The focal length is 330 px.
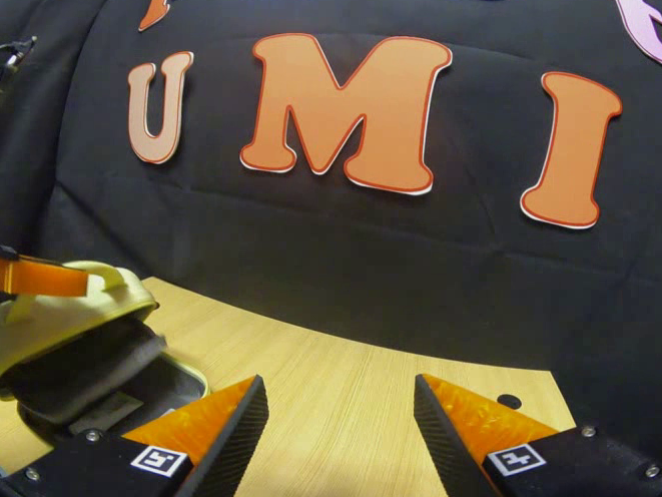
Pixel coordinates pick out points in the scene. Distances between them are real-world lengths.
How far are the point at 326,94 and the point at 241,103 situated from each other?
182mm

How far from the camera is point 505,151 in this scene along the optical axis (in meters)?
0.447

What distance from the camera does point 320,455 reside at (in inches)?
14.61

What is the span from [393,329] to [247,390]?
538mm

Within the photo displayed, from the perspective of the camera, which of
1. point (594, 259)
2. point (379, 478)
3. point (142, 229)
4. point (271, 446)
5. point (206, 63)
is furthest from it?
point (142, 229)

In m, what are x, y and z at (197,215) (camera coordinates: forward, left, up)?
(0.697, 0.307, 0.084)

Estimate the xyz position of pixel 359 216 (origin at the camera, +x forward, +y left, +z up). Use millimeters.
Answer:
(572, -50, 64)

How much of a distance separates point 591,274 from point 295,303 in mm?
611

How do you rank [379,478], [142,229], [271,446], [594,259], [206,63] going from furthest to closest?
[142,229], [206,63], [594,259], [271,446], [379,478]

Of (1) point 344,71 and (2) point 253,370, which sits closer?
(1) point 344,71

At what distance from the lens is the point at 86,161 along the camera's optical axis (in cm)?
79.3

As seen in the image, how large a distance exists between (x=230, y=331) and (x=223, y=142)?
453 mm

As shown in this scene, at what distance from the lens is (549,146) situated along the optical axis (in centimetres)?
41.7

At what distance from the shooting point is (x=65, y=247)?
0.814 m

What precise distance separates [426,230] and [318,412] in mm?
391

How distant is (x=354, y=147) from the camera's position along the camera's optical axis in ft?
1.729

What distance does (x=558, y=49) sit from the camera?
343 millimetres

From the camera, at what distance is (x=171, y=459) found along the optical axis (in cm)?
6.9

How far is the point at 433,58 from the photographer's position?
0.429 metres

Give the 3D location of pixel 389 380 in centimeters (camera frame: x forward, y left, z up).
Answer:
(56.1, -10.9, -28.4)

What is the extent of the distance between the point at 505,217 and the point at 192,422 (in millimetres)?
534

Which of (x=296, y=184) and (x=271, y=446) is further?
(x=296, y=184)
